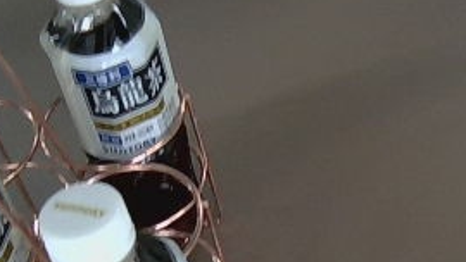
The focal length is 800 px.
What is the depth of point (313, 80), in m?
0.62
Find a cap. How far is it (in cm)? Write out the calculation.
Location: (85, 224)
Endpoints: (46, 243), (128, 213)
Size in pixels = √((128 - 46)² + (243 - 213)²) = 87 px
True size ≈ 3.1 cm
Distance = focal length · true size / size in pixels = 800 · 3.1 / 87 = 28.5 cm
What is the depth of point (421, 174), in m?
0.54
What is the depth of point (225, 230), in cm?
54.7
